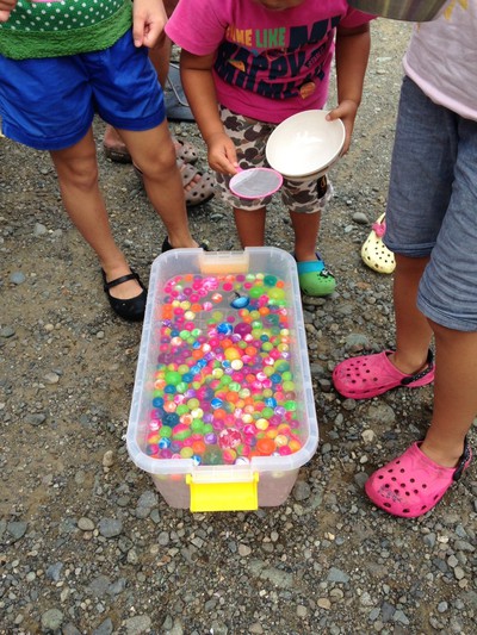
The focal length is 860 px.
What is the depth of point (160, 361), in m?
1.738
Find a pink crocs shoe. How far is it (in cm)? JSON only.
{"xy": [414, 483], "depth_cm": 154.3}
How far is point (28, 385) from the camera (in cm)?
178.8
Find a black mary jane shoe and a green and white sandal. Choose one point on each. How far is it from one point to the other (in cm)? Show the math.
Black mary jane shoe: at (129, 303), depth ≈ 187.4 cm
Green and white sandal: at (315, 278), depth ≈ 190.5 cm
Difference across the image ≈ 41.2 cm
Depth difference = 190.5 − 187.4 = 3.1 cm
Distance = √(difference across the image² + depth difference²) = √(41.2² + 3.1²) = 41.3 cm
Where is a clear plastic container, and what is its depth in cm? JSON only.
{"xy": [205, 375], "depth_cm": 170.4}
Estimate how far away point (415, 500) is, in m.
1.533
